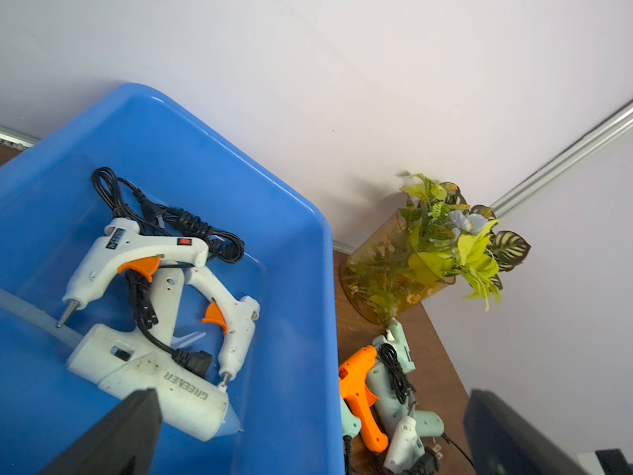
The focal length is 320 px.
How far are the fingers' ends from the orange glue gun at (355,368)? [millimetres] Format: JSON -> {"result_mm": 413}
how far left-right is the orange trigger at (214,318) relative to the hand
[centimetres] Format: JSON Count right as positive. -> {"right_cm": -10.7}
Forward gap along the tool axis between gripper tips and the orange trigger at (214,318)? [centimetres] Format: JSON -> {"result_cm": 22.6}
